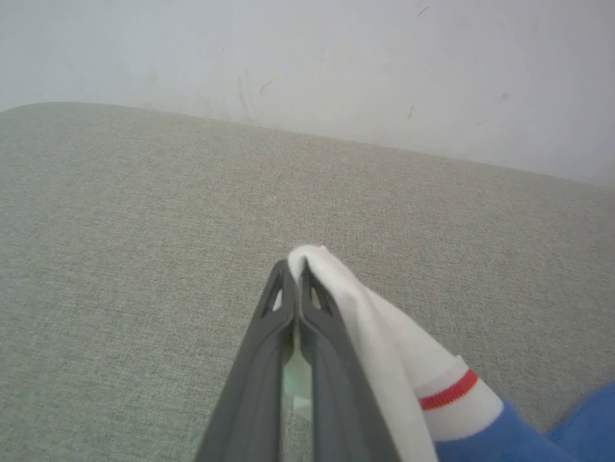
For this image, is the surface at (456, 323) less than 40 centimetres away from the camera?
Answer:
yep
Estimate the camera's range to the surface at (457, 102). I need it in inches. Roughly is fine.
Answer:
approx. 19 inches
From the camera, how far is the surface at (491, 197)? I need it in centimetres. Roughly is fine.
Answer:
approx. 29 centimetres
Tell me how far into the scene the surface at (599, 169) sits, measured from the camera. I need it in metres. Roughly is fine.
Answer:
approx. 0.52 metres
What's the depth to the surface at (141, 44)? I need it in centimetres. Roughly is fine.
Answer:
approx. 47 centimetres
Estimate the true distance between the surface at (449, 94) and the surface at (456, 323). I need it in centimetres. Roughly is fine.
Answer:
approx. 40 centimetres
